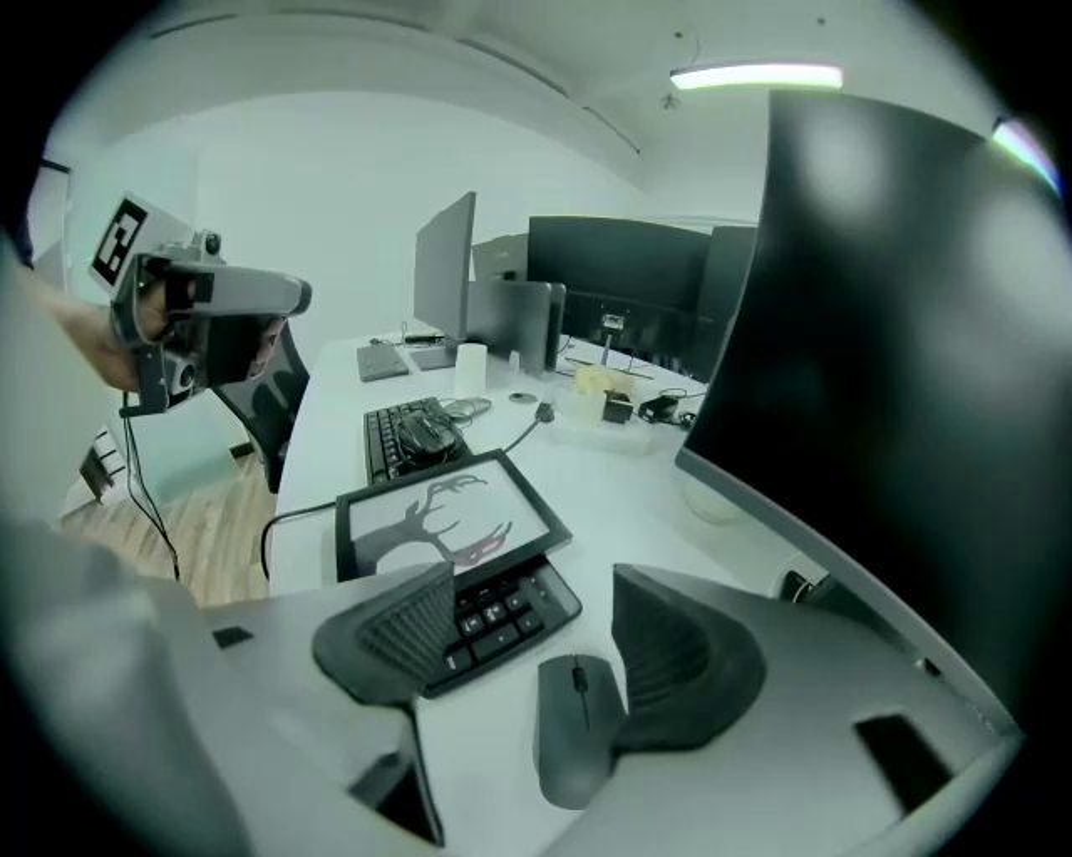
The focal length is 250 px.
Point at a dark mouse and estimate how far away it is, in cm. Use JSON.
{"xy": [426, 439], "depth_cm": 30.9}
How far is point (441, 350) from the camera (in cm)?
85.4
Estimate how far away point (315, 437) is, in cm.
36.7
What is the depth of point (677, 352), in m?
0.662
